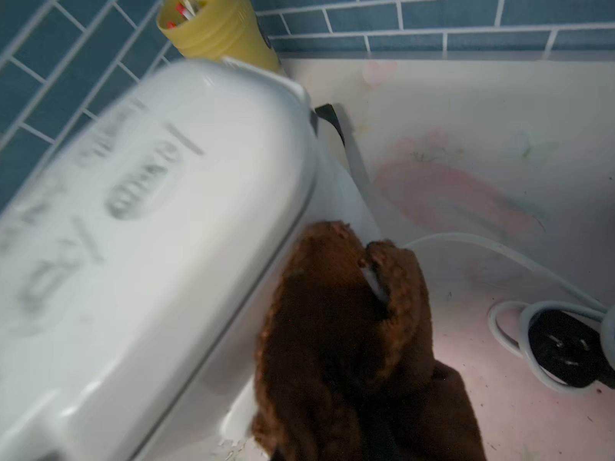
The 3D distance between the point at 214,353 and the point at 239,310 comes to 12 millimeters.
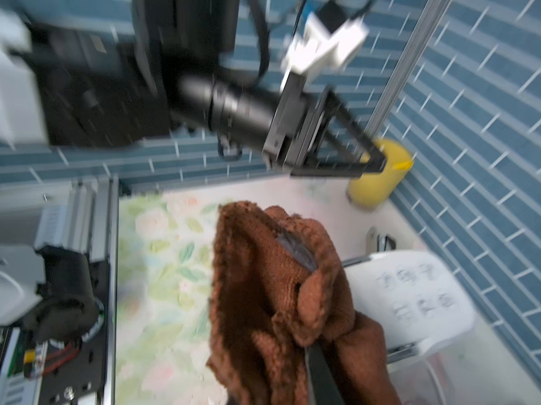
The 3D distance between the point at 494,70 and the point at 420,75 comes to 160 millimeters.
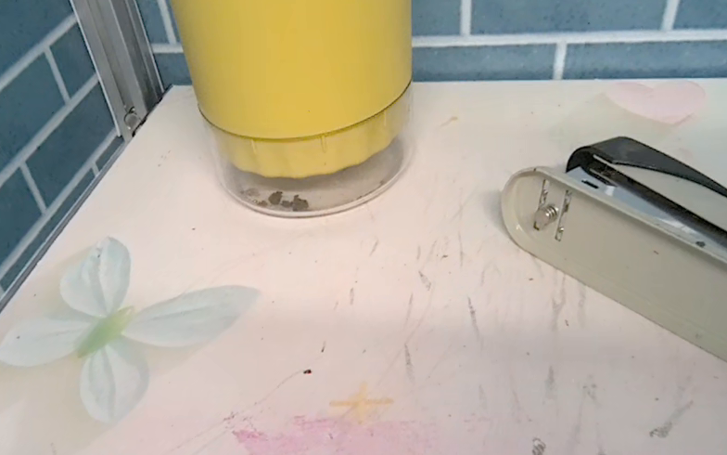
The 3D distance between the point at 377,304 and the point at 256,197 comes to 93 millimeters.
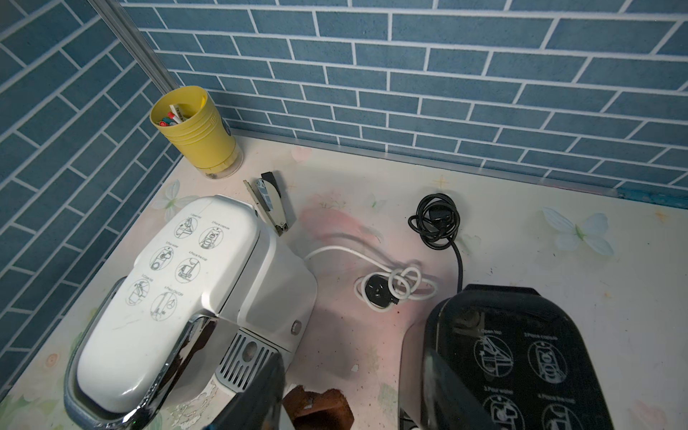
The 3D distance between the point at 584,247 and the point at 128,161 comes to 969 millimeters.
